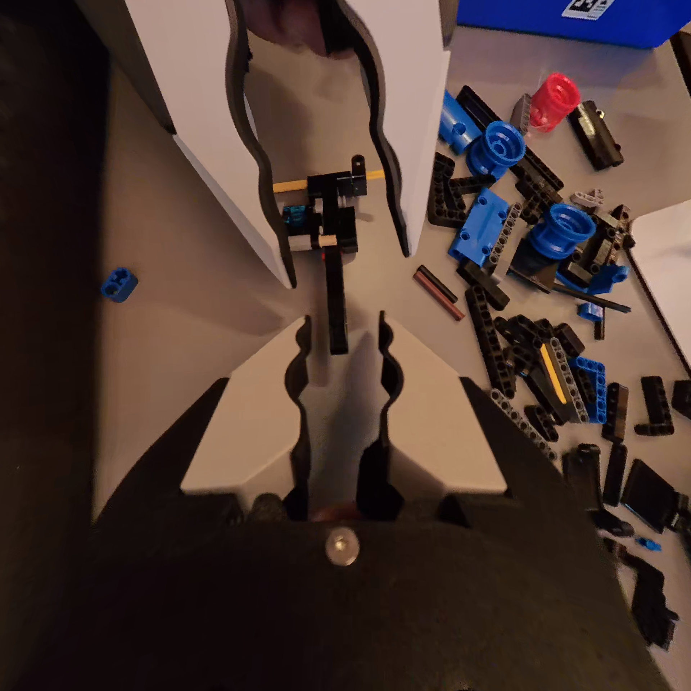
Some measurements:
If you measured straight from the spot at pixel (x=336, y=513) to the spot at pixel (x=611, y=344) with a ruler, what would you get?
That's roughly 0.219 m.
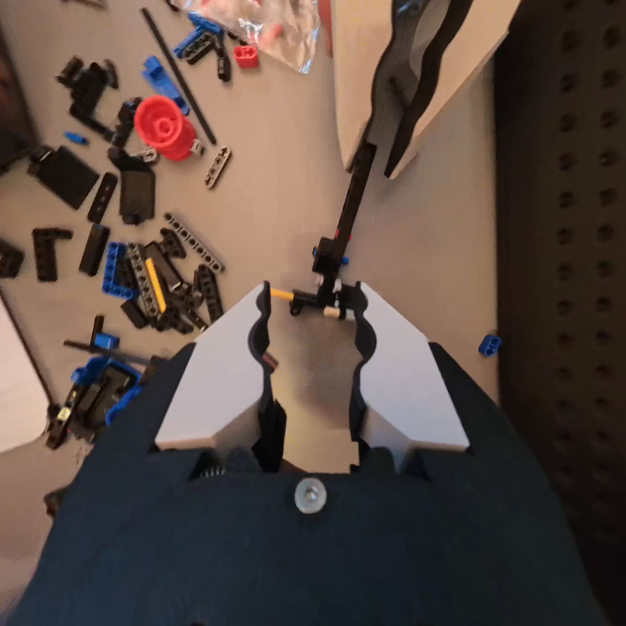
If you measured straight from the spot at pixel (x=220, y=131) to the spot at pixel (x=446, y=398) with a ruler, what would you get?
That's roughly 0.213 m.
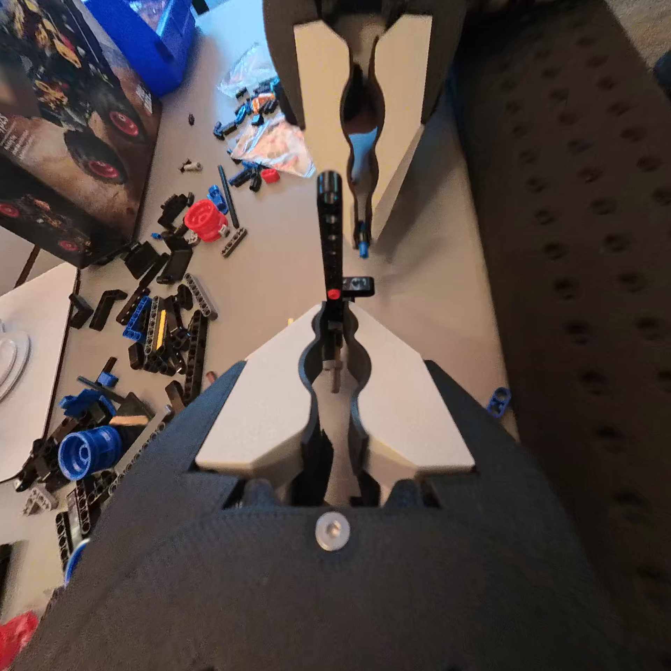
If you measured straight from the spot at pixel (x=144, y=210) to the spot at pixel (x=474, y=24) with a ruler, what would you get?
That's roughly 0.347 m.
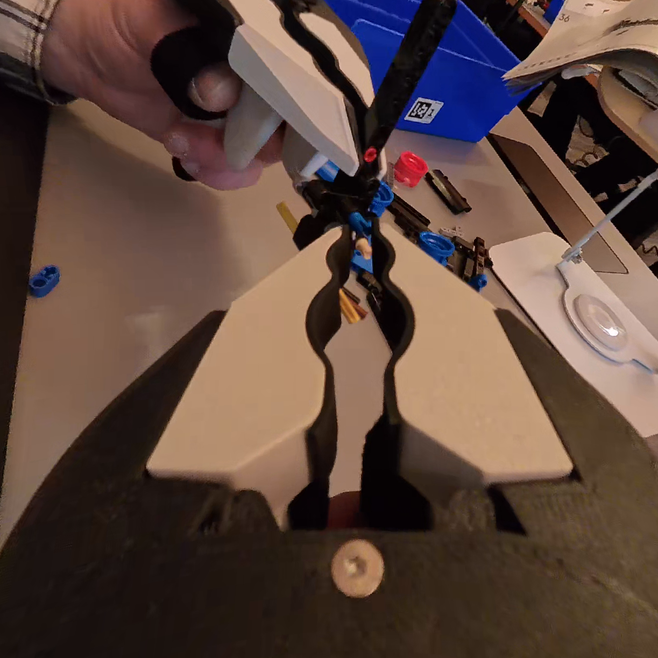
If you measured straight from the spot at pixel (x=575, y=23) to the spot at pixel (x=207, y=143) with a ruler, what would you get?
That's roughly 0.376 m.
